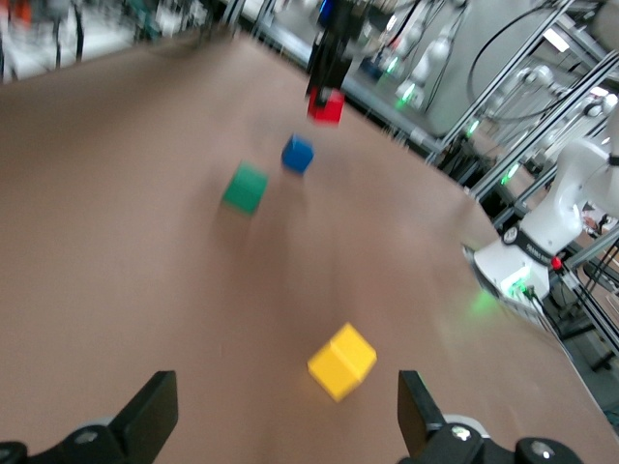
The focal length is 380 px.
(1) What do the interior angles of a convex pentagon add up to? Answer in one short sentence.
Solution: They add up to 540 degrees.
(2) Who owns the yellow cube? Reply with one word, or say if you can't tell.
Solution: Unknown
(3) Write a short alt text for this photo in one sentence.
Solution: Colored cubes sit on a brown table below a robot gripper, with white robot arms in the background.
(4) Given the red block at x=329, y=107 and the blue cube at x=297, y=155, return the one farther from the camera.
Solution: The blue cube
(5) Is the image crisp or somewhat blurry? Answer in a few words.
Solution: Somewhat blurry
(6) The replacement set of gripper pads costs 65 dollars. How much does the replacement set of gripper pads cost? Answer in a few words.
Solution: 65 dollars
